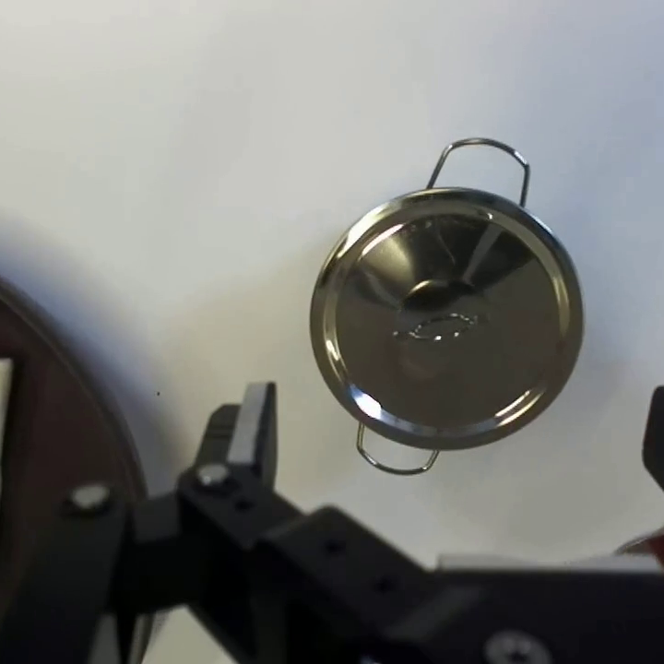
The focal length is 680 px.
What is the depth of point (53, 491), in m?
0.367
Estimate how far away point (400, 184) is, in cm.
30.6
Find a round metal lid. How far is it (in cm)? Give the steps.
Pixel: (447, 291)
Opposite edges: (446, 188), (446, 449)
Size in pixels = 449 - 188 = 261 px
Physical size ~ 10.2 cm
Distance from the camera = focal length * physical size / size in pixels = 680 * 10.2 / 261 = 26.6 cm
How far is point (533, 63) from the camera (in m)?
0.286
